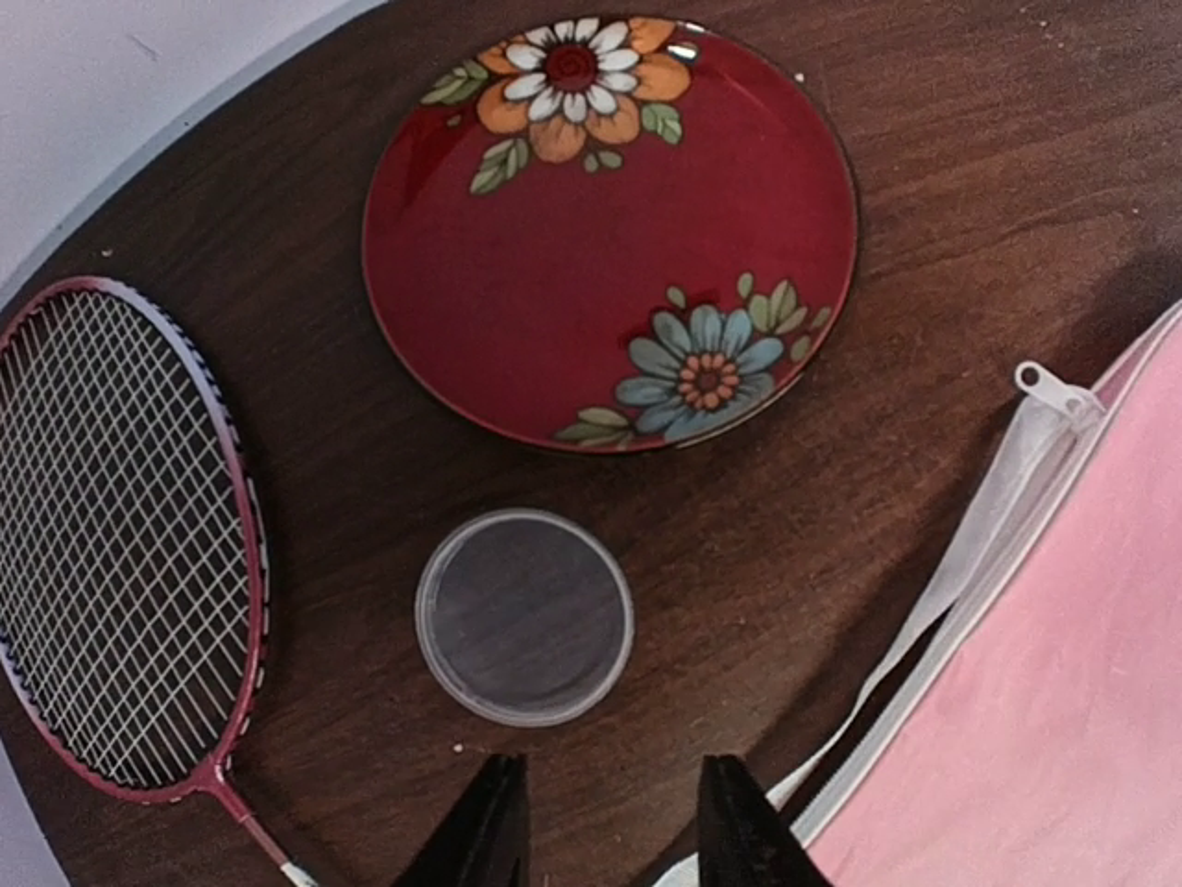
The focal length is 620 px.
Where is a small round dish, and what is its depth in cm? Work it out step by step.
Position in the image: (523, 605)
Edges: (427, 569), (622, 667)
Size in the image = sqrt((622 - 427)^2 + (667 - 569)^2) = 218 px
Real size ≈ 6.8 cm
Depth = focal length * real size / size in the image = 620 * 6.8 / 218 = 19.3 cm
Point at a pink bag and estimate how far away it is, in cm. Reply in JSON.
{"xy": [1020, 762], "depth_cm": 16.5}
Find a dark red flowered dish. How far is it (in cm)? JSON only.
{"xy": [614, 213], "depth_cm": 18.8}
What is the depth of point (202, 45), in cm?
20.4
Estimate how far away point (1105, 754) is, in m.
0.162
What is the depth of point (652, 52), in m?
0.186
